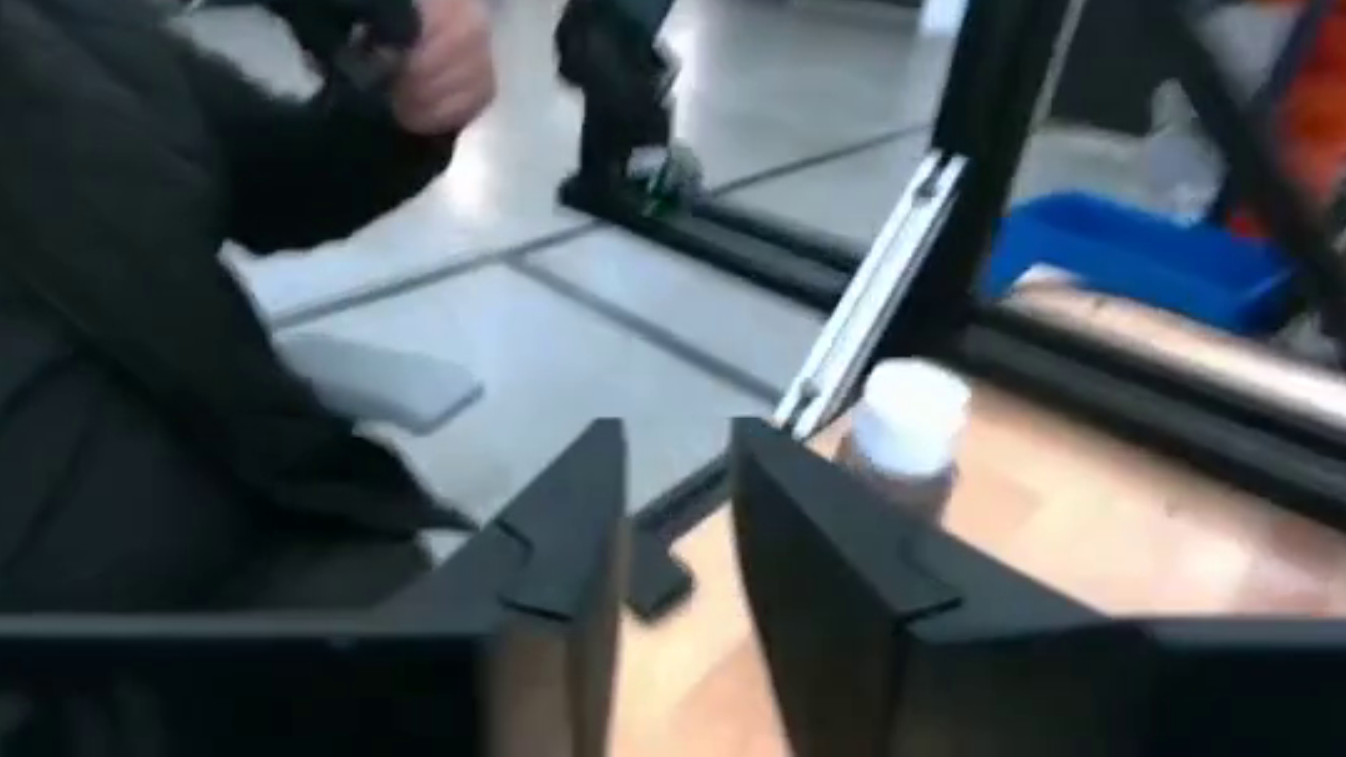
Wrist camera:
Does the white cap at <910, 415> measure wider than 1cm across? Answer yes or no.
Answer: Yes
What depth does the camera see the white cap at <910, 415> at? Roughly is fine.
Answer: 22cm
